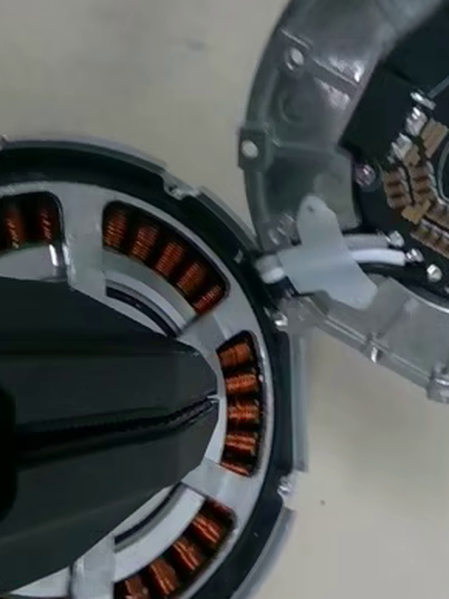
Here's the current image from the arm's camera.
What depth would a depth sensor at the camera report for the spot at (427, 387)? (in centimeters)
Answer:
11.7cm
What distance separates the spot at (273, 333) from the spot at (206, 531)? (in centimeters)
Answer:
4.0cm
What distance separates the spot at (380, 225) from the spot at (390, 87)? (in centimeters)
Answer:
2.4cm
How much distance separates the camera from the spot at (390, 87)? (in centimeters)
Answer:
10.1cm
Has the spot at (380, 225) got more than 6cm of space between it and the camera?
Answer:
Yes
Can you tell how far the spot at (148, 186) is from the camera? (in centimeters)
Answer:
11.5cm
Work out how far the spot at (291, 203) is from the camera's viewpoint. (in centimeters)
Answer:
11.2cm
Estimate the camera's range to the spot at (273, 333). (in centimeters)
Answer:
11.8cm
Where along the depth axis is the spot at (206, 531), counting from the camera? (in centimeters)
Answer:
11.5cm
